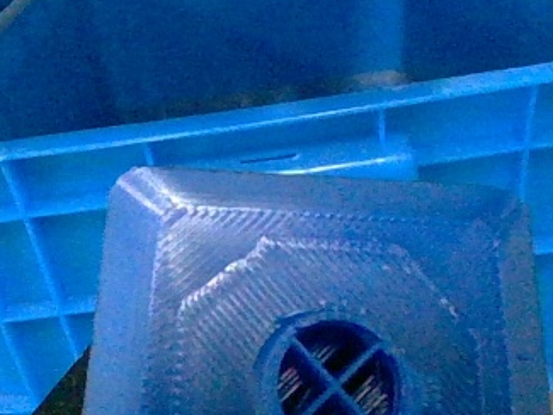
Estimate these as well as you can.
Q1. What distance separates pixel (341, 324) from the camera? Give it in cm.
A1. Depth: 6.3cm.

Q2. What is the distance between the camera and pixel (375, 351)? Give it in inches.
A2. That's 2.5in.

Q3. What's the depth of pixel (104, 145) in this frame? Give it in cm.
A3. It's 23.2cm away.

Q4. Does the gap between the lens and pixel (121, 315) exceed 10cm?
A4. no

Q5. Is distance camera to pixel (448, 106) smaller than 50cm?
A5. yes

